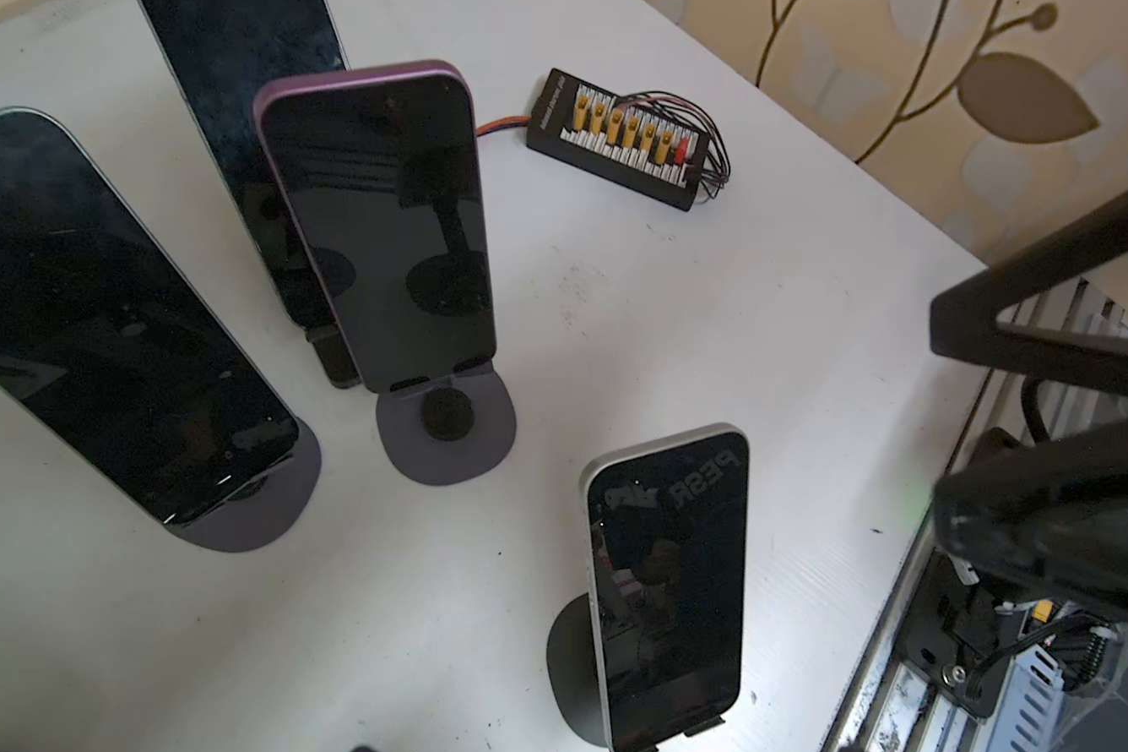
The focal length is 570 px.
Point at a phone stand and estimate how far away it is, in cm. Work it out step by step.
Pixel: (447, 425)
Edge pixels: (384, 449), (513, 409)
Span in the image = √((513 - 384)² + (449 - 409)²) = 135 px
Actual span ≈ 8.2 cm
Depth = focal length × actual span / span in the image = 570 × 8.2 / 135 = 34.6 cm
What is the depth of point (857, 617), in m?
0.37
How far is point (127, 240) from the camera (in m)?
0.21
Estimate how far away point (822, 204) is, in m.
0.49
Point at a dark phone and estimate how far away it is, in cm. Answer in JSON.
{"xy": [368, 136], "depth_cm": 19.6}
